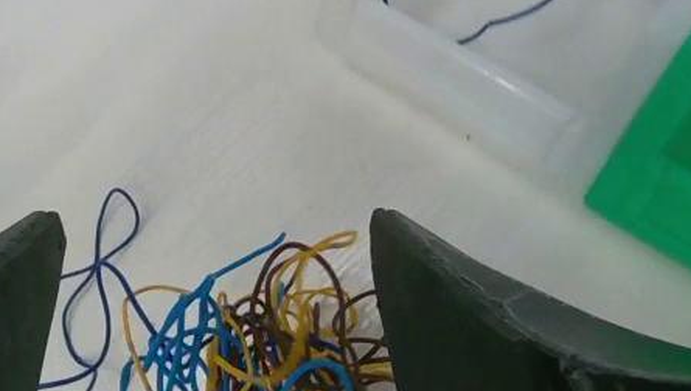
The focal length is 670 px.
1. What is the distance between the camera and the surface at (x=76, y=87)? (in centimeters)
Roughly 33.9 centimeters.
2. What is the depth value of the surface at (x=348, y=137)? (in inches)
Its depth is about 11.7 inches.
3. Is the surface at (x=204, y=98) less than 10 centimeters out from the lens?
No
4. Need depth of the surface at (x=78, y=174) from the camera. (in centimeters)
Depth: 32.4 centimeters.
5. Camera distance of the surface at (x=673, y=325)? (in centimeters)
25.5 centimeters or so.
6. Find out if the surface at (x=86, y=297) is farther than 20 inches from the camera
No
